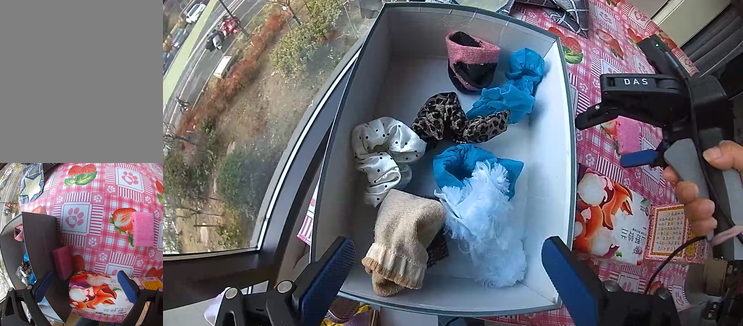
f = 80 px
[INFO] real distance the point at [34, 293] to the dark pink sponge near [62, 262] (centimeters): 10.4
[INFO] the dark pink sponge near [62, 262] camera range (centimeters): 15.9
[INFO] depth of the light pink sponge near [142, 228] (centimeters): 10.6
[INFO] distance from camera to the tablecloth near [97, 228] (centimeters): 16.4
